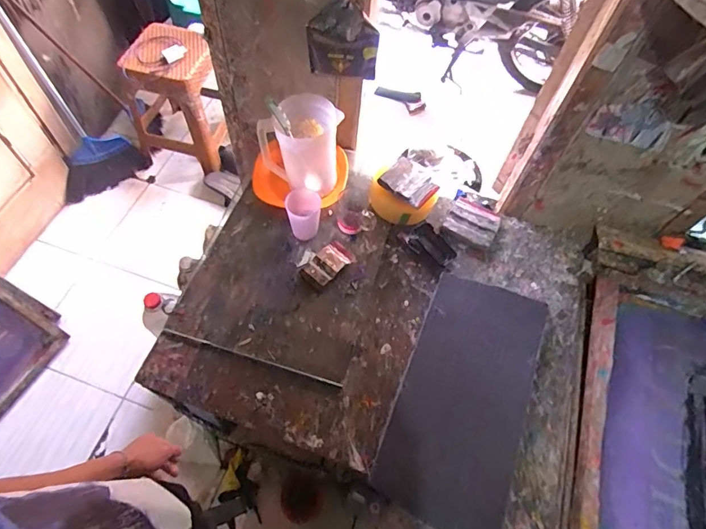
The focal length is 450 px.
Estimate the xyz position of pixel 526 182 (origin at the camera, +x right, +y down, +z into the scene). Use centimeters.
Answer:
(41.5, -19.9, 110.1)

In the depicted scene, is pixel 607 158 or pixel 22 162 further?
pixel 22 162

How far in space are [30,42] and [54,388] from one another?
135.9 cm

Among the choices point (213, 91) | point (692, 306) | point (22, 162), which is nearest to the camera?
point (692, 306)

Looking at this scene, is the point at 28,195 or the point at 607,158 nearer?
the point at 607,158

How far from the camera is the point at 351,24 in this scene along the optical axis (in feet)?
2.772

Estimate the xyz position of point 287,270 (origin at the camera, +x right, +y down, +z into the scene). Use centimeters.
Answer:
(-14.8, 1.3, 100.7)

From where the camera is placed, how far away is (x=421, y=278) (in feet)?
3.332

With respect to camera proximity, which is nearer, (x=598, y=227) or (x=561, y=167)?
(x=561, y=167)

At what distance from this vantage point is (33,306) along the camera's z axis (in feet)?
5.022

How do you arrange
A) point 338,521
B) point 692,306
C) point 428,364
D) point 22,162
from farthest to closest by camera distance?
1. point 22,162
2. point 338,521
3. point 692,306
4. point 428,364

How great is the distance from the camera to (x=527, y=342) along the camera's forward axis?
0.937m

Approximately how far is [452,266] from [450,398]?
0.284 m

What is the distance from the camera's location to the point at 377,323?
3.153 ft

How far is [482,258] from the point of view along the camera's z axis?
104.7 centimetres

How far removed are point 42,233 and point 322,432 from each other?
1.687 metres

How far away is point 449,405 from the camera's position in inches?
34.64

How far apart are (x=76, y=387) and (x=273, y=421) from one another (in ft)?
3.640

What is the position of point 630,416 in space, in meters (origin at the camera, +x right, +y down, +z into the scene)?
(0.524, 0.286, 0.897)

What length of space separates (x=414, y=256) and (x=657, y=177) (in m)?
0.532

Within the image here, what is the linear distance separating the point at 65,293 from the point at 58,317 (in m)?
0.164

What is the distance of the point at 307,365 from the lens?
0.903 meters

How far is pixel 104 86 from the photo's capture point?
6.297ft
